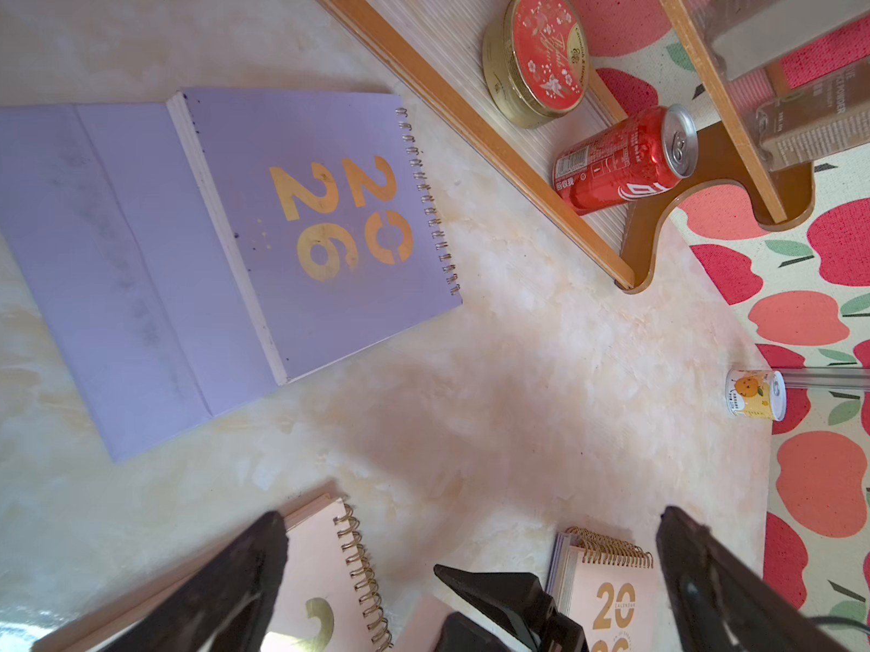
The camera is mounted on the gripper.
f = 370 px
The red can is how far from the camera? Use inches.
Answer:
11.7 inches.
Give the lateral move that would center the gripper on the red can. Use inches.
Answer:
Right 5.3 inches.
What's the planar correction from the current tool axis to the round red-lidded tin @ column 535, row 52? Use inches.
Answer:
Right 2.3 inches; up 5.4 inches.
Along the approach vector, what's the offset from the TCP to the round red-lidded tin @ column 535, row 52? Use inches.
Answer:
12.2 inches.
Going by the picture from the wrist, should the gripper shift up or shift down to point at the red can?
Answer:
Up.
